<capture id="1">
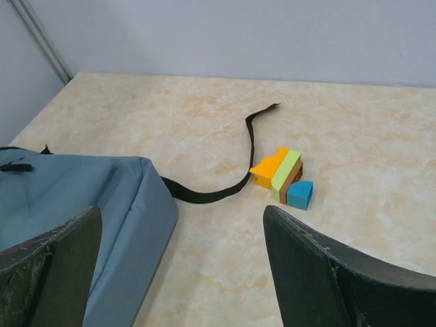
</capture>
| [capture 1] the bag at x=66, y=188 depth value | 36.6 cm |
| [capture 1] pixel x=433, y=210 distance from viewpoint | 43.5 cm |
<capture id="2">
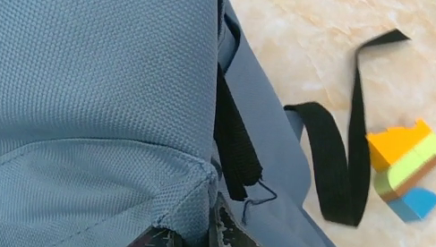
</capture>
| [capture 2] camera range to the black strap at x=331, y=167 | 40.7 cm |
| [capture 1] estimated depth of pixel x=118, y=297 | 35.3 cm |
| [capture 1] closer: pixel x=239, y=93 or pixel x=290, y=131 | pixel x=290, y=131 |
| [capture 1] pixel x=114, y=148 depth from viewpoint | 64.0 cm |
